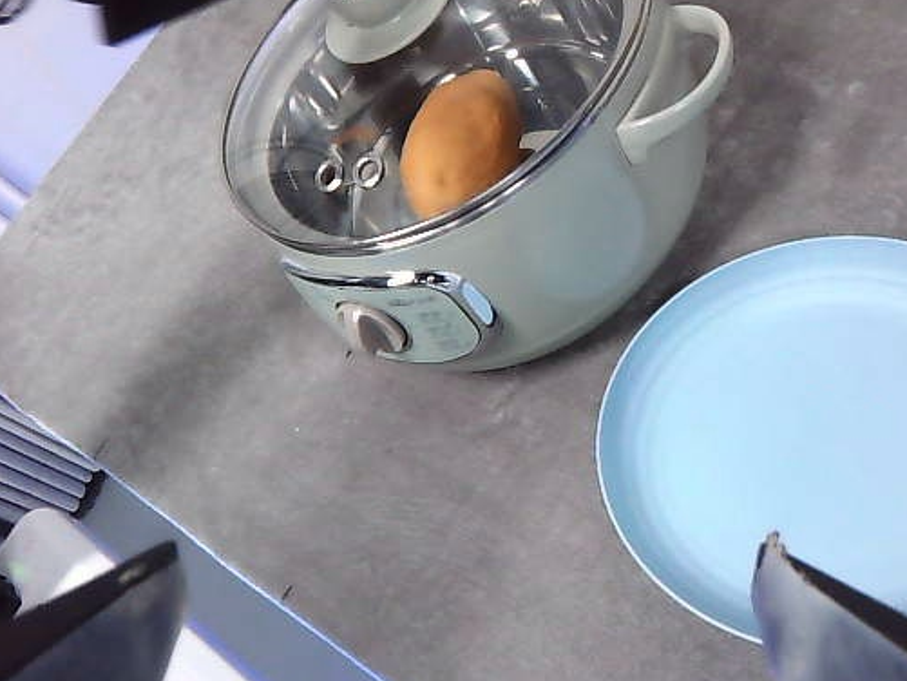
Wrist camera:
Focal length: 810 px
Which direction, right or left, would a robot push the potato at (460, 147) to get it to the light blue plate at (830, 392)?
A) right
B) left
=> A)
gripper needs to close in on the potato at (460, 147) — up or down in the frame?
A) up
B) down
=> A)
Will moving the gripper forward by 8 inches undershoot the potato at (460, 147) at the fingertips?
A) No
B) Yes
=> B)
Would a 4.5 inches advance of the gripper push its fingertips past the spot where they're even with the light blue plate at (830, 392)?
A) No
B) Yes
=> A)
